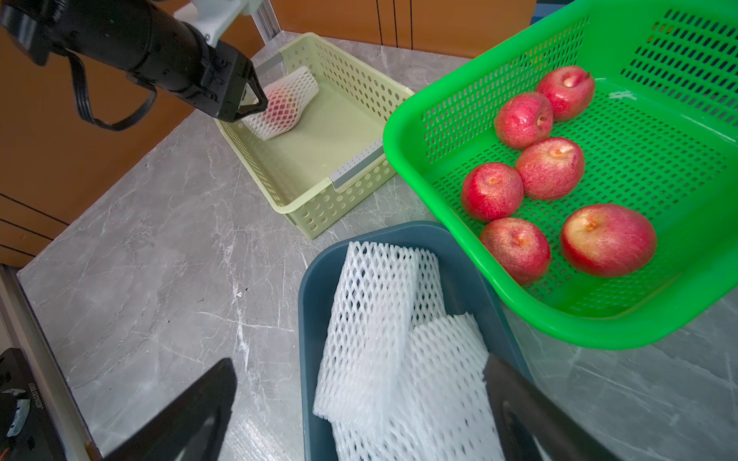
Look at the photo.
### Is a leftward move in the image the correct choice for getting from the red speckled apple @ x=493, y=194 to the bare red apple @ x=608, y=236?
No.

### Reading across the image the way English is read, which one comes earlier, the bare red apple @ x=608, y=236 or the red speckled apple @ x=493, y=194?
The red speckled apple.

